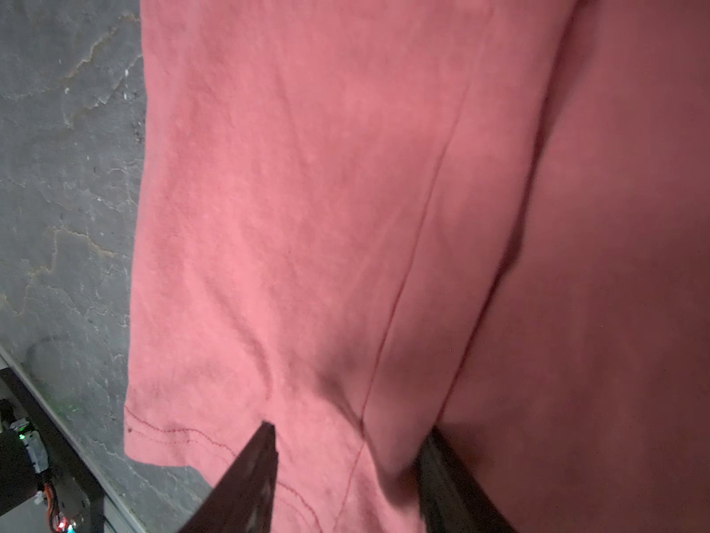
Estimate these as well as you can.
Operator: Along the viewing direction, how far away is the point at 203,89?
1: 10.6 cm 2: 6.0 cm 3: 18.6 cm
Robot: 1
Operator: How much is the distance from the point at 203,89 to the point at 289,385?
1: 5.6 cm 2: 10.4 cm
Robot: 2
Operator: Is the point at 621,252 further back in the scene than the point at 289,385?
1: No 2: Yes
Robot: 1
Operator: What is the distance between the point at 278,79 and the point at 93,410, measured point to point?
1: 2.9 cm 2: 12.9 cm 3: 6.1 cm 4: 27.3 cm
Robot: 4
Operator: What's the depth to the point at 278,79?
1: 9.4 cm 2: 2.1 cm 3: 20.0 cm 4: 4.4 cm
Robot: 1
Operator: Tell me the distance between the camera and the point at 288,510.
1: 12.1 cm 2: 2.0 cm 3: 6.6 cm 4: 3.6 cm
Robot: 1
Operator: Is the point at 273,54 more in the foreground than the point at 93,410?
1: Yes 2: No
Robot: 1
